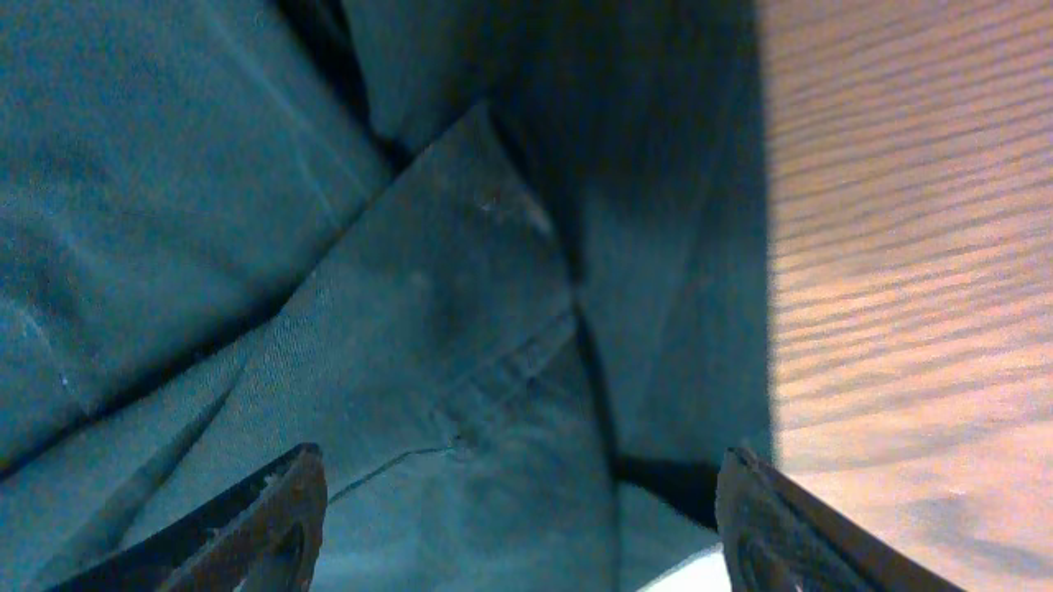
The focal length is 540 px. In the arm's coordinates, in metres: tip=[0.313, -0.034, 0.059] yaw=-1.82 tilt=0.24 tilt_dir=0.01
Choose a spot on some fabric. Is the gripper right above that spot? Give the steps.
Fabric: at (473, 314)
Where the gripper would land: (536, 360)
Gap right in the image ≈ -0.019 m
Gap up in the image ≈ 0.015 m
Image right, in the arm's axes = (cos(yaw), sin(yaw)) = (cos(-1.82), sin(-1.82)) = (-0.247, -0.969)
Image up, in the arm's axes = (-sin(yaw), cos(yaw)) = (0.969, -0.247)
Move = gap right × image right + gap up × image up = -0.019 × (-0.247, -0.969) + 0.015 × (0.969, -0.247) = (0.019, 0.015) m
Target = tip + move = (0.313, -0.034) + (0.019, 0.015) = (0.332, -0.019) m
Length of the move = √(0.019² + 0.015²) = 0.024 m
Lined up (within 0.02 m)? 0.024 ≥ 0.02, so no
